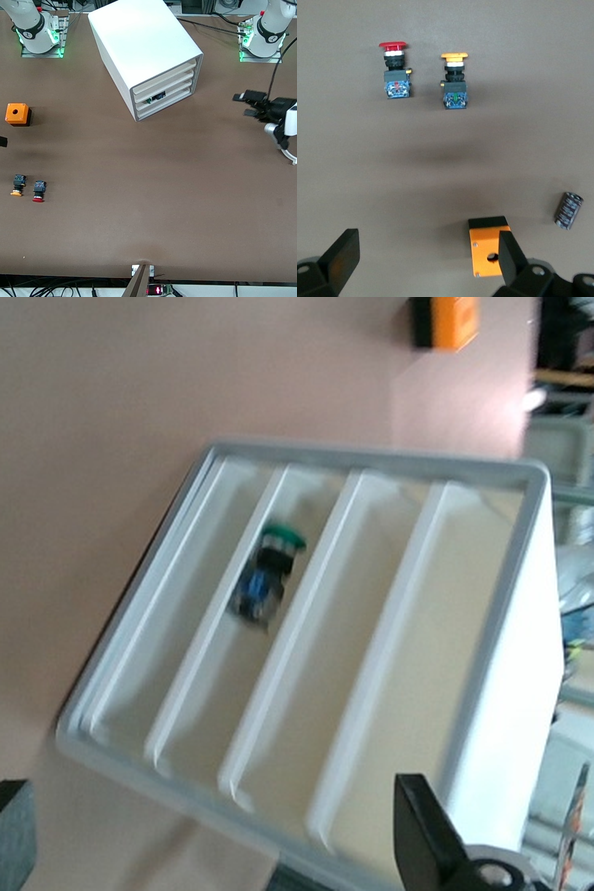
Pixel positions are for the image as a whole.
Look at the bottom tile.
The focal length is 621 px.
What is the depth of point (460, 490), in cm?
43.3
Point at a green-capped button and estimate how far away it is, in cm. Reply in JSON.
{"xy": [265, 574], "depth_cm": 47.3}
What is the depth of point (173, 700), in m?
0.44
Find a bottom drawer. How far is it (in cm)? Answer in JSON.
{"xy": [178, 631], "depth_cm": 48.4}
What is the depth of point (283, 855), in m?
0.35
